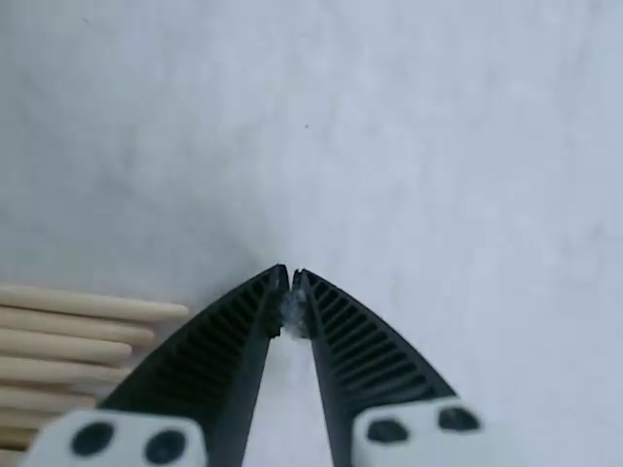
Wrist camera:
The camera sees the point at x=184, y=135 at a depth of 15 cm.
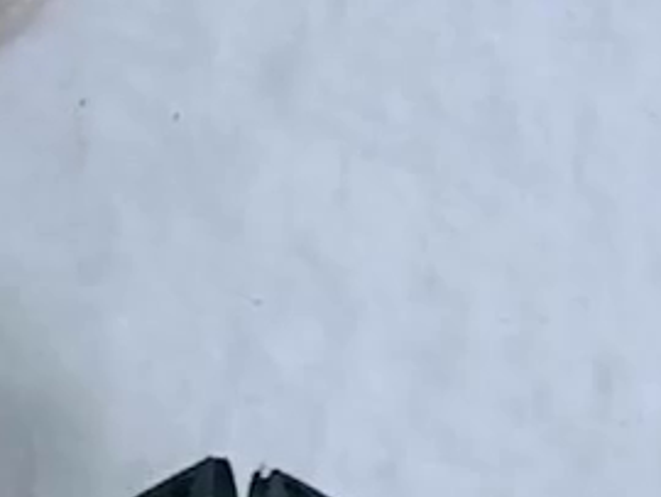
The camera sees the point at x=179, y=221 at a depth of 19 cm.
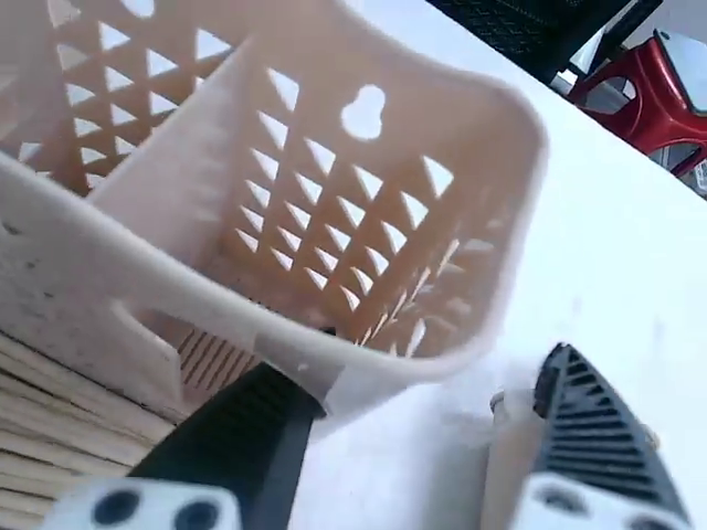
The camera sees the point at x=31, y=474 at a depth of 19 cm.
